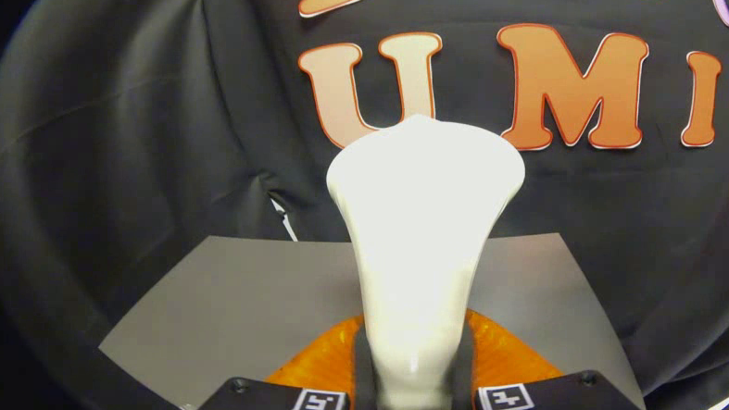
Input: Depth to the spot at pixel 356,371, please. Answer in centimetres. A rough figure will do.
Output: It's about 9 centimetres away.
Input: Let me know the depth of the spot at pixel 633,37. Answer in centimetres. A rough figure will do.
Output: I'd estimate 35 centimetres.
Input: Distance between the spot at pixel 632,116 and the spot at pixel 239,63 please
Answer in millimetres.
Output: That's roughly 1030 millimetres.
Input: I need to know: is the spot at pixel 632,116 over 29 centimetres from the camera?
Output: yes
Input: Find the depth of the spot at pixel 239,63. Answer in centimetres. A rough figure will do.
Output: About 68 centimetres from the camera.
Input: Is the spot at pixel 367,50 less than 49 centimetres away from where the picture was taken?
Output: no
